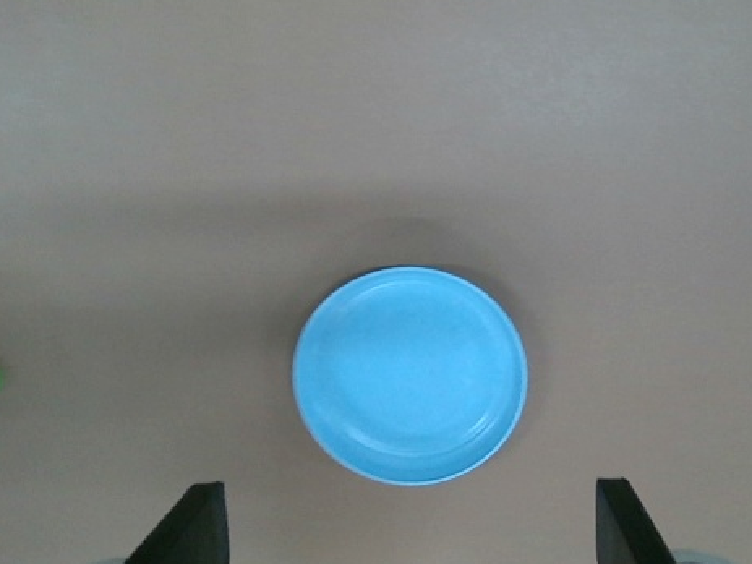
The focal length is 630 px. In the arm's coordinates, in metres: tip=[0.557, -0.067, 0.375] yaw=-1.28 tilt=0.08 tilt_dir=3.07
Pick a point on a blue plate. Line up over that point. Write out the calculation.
Blue plate: pixel (410, 370)
Going straight down, the gripper lands at: (447, 249)
Offset right in the picture: about -0.034 m
Offset up in the picture: about -0.108 m
Picture right, in the arm's axes = (cos(yaw), sin(yaw)) = (cos(-1.28), sin(-1.28)) = (0.287, -0.958)
Picture up, in the arm's axes = (-sin(yaw), cos(yaw)) = (0.958, 0.287)
Move = offset right * picture right + offset up * picture up = -0.034 * (0.287, -0.958) + (-0.108) * (0.958, 0.287) = (-0.113, 0.002) m
New position = tip + move = (0.557, -0.067) + (-0.113, 0.002) = (0.444, -0.065) m
Distance to move = sqrt((-0.113)^2 + 0.002^2) = 0.113 m
Already lined up (within 0.02 m)? 0.113 >= 0.02, so no
